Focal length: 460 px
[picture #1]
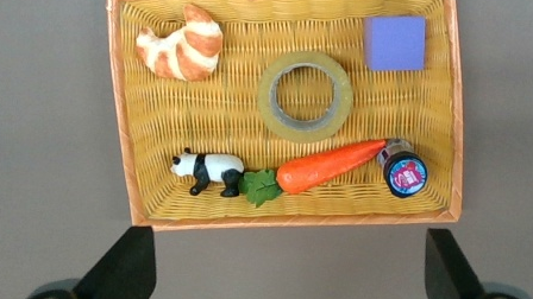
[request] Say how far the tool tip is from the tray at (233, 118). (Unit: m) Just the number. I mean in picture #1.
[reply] 0.442
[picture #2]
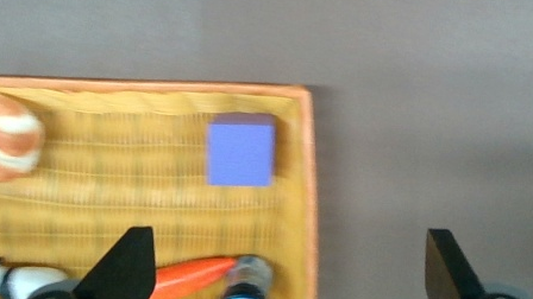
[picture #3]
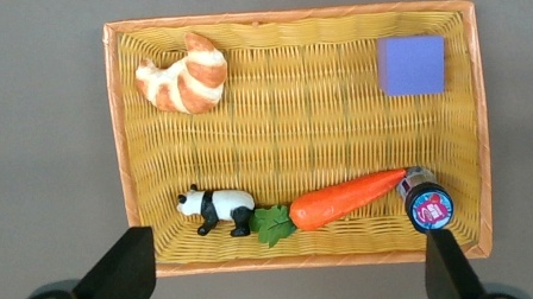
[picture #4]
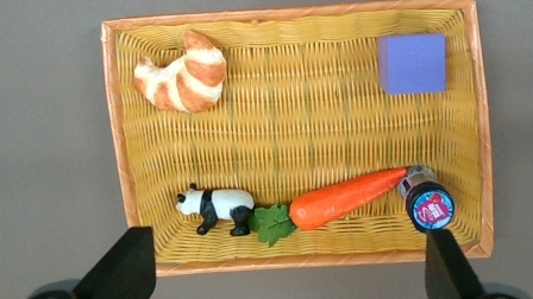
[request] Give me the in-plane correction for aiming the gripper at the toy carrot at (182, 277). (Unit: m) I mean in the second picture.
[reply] left: 0.134, down: 0.171
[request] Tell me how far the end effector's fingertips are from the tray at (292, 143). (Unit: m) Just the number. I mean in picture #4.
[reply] 0.388
